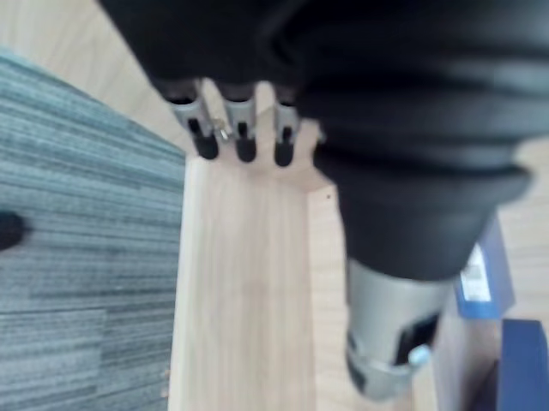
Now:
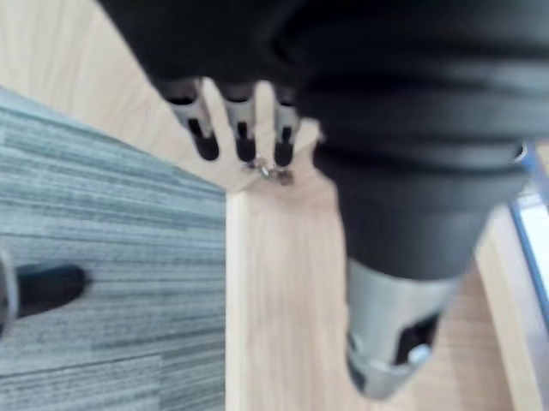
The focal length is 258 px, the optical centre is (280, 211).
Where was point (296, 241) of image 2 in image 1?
[255, 211]
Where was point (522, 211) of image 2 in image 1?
hidden
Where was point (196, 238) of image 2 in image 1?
[151, 198]
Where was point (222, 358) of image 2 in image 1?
[171, 317]
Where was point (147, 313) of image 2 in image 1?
[91, 268]
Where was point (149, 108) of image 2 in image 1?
[99, 49]
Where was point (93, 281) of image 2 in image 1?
[32, 229]
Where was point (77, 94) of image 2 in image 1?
[22, 26]
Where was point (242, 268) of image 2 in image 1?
[196, 231]
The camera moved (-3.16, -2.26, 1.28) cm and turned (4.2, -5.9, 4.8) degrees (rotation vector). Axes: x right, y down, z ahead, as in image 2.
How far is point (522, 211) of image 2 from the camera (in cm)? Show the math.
Same point in image 1: hidden, so can't triangulate
Depth: about 29.3 cm
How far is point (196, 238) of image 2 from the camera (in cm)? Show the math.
Same point in image 1: (151, 198)
Lens distortion: small
Corrected for the turn = (151, 198) rotated by (-4.2, 5.9, -4.8) degrees = (183, 226)
Shift in x = 183 - 196 = -13 px
Pixels from centre = 183 - 280 = -97 px
Depth = (focal length * move right - pixels from centre * move ahead) / shift = (258 * (-3.16) - (-97) * 1.28) / (-13) = (-815.28 - (-124.16)) / (-13) = -691.12 / (-13) = 53.2 cm
